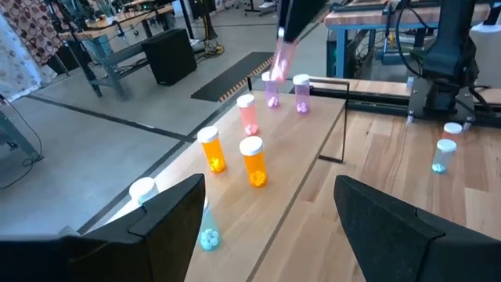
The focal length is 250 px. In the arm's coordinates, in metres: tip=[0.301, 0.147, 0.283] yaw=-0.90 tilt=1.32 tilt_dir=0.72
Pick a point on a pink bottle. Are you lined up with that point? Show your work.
Pink bottle: at (301, 78)
Spot straight below the gripper: below the picture
Error right in the picture ≈ 0.055 m
Error up in the picture ≈ 0.312 m
Picture right, in the arm's axes = (cos(yaw), sin(yaw)) = (cos(-0.90), sin(-0.90)) = (0.622, -0.783)
Picture up, in the arm's axes = (-sin(yaw), cos(yaw)) = (0.783, 0.622)
Move = error right * picture right + error up * picture up = 0.055 * (0.622, -0.783) + 0.312 * (0.783, 0.622) = (0.279, 0.151) m
New position = tip + move = (0.301, 0.147) + (0.279, 0.151) = (0.580, 0.298) m
Length of the move = sqrt(0.279^2 + 0.151^2) = 0.317 m
Lined up (within 0.02 m)? 0.317 >= 0.02, so no
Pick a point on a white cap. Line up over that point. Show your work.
White cap: at (251, 144)
Spot straight below the gripper: below the picture
Error right in the picture ≈ -0.026 m
Error up in the picture ≈ 0.154 m
Picture right, in the arm's axes = (cos(yaw), sin(yaw)) = (cos(-0.90), sin(-0.90)) = (0.622, -0.783)
Picture up, in the arm's axes = (-sin(yaw), cos(yaw)) = (0.783, 0.622)
Move = error right * picture right + error up * picture up = -0.026 * (0.622, -0.783) + 0.154 * (0.783, 0.622) = (0.104, 0.116) m
New position = tip + move = (0.301, 0.147) + (0.104, 0.116) = (0.405, 0.263) m
Length of the move = sqrt(0.104^2 + 0.116^2) = 0.156 m
Lined up before the move (within 0.02 m)? 0.156 >= 0.02, so no
